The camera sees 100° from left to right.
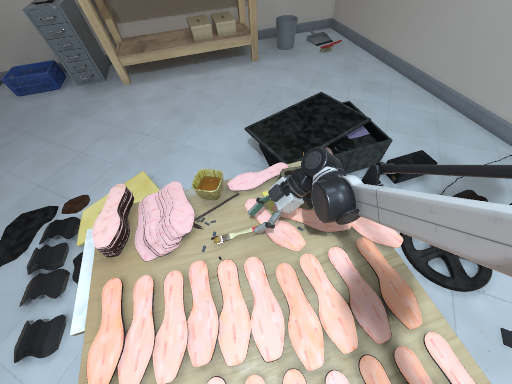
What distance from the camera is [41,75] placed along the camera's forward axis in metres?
2.045

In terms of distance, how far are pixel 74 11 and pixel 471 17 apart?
10.526 feet

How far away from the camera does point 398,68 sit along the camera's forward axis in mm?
2041

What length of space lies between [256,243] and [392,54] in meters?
2.440

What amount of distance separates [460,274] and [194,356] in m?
1.123

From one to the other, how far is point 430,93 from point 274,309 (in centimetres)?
222.9

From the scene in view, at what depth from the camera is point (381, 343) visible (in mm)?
497

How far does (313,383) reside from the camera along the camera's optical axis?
1.539 ft

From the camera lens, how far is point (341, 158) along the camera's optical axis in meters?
1.187

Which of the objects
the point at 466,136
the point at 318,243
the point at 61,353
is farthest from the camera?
the point at 466,136

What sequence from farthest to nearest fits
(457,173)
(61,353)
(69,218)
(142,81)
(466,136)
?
(142,81) → (466,136) → (69,218) → (61,353) → (457,173)

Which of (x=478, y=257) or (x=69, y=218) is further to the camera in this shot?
(x=69, y=218)

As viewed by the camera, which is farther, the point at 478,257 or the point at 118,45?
the point at 118,45

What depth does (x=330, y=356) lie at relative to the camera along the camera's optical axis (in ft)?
1.625

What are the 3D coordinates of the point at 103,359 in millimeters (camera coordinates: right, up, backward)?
(-361, -397, -505)

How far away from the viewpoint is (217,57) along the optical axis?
8.054 feet

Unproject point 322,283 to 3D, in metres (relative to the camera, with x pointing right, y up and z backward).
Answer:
(0.182, -0.251, -0.584)

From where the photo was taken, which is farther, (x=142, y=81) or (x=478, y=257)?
(x=142, y=81)

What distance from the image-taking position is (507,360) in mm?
777

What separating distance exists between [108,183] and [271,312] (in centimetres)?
135.1

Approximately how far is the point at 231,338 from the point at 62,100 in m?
2.660

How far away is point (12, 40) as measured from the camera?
2.111 meters

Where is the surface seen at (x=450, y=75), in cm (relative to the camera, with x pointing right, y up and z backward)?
(150.7, 90.2, -165.1)
